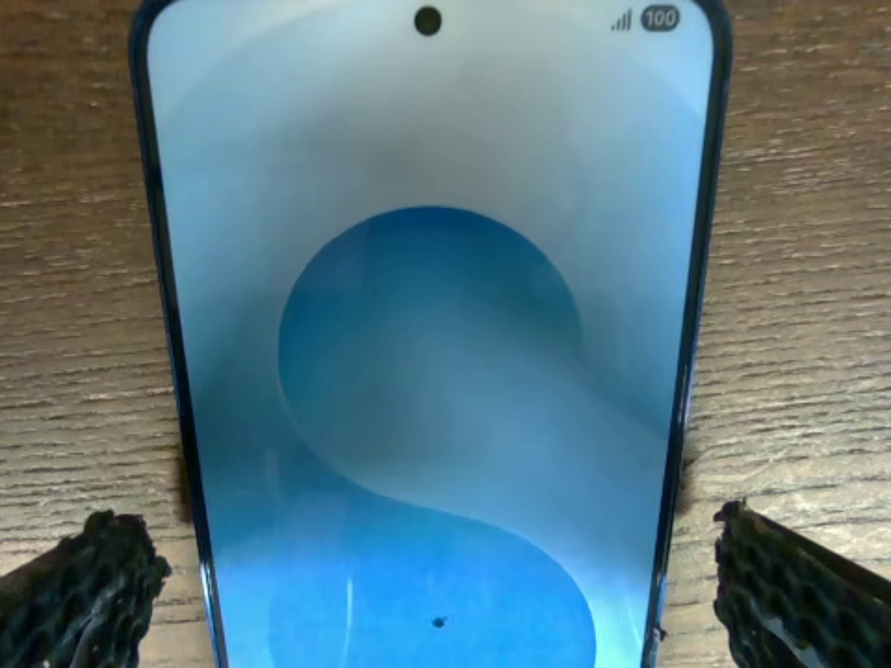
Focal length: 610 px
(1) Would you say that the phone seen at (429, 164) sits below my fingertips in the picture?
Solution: no
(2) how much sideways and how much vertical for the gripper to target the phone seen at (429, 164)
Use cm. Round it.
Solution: 0 cm to the left, then 6 cm up
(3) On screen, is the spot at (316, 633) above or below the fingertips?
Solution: below
